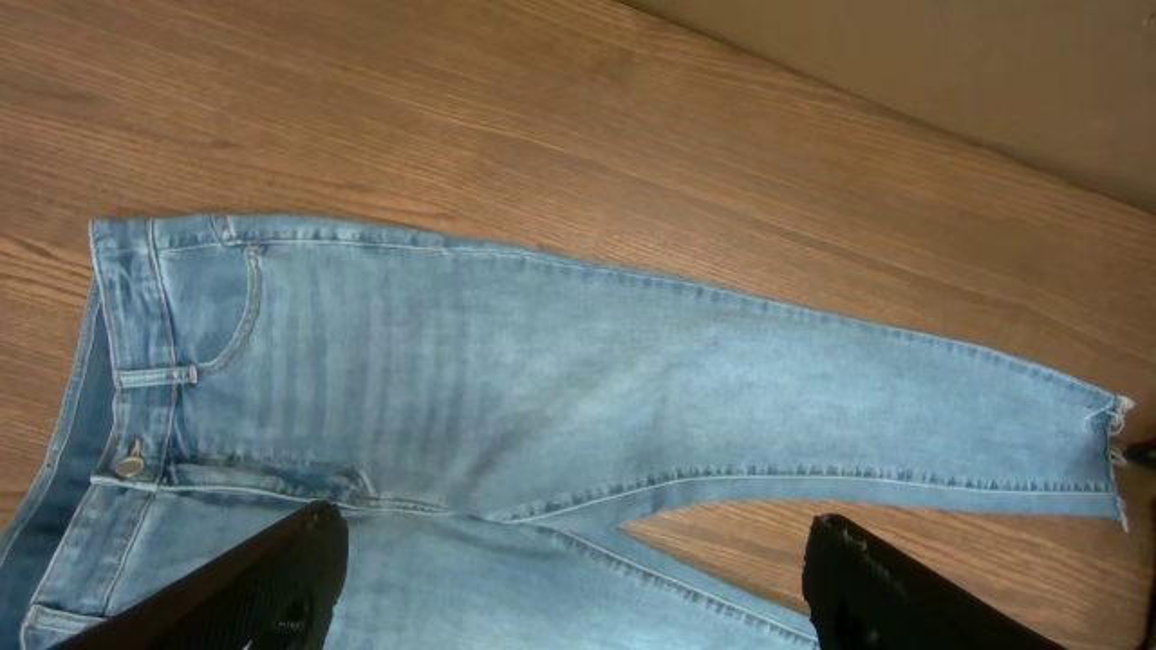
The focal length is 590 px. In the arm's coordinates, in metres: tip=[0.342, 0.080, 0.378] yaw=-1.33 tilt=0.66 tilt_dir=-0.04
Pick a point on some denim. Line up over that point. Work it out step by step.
Denim: at (503, 394)
Where the gripper would land: (476, 448)
Gap right in the image ≈ 0.020 m
Gap up in the image ≈ 0.043 m
Image right, in the arm's axes = (cos(yaw), sin(yaw)) = (cos(-1.33), sin(-1.33)) = (0.238, -0.971)
Image up, in the arm's axes = (-sin(yaw), cos(yaw)) = (0.971, 0.238)
Move = gap right * image right + gap up * image up = 0.020 * (0.238, -0.971) + 0.043 * (0.971, 0.238) = (0.047, -0.009) m
New position = tip + move = (0.342, 0.080) + (0.047, -0.009) = (0.389, 0.071) m
Distance to move = sqrt(0.047^2 + (-0.009)^2) = 0.048 m
Lined up already (within 0.02 m)? 0.048 >= 0.02, so no
